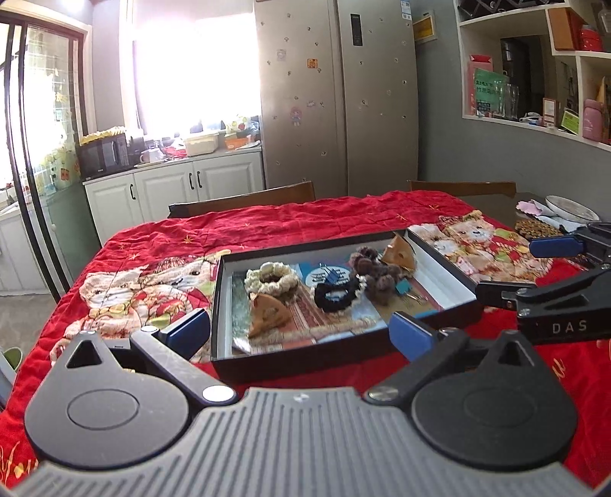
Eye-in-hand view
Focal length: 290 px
estimated depth of the cream scrunchie at [271, 278] (m) = 0.39
front-most of the black scrunchie at [336, 295], the black tray at [344, 356] = black tray
the red quilted cloth at [267, 233] distance from viewpoint (m) = 0.58
camera proximity the spot at pixel [317, 108] vs the spot at pixel [192, 151] = spot at pixel [317, 108]
the spot at pixel [407, 140]-the spot at pixel [401, 359] closer to camera = spot at pixel [401, 359]
the spot at pixel [153, 25] camera depth (m) = 1.59
